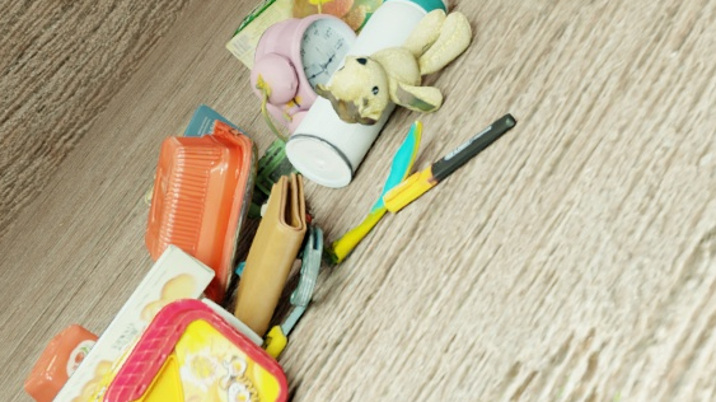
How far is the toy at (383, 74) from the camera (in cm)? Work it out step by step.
Edges: (321, 98), (468, 19)
True span across the view ≈ 14.2 cm
Span in the image = √((468 - 321)² + (98 - 19)²) = 167 px
Focal length ≈ 1170 px
Distance from the camera = focal length × true span / span in the image = 1170 × 14.2 / 167 = 99.5 cm
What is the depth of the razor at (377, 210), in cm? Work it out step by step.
Edges: (423, 125), (326, 264)
True span across the view ≈ 13.2 cm
Span in the image = √((423 - 326)² + (264 - 125)²) = 169 px
Distance from the camera = focal length × true span / span in the image = 1170 × 13.2 / 169 = 91.4 cm
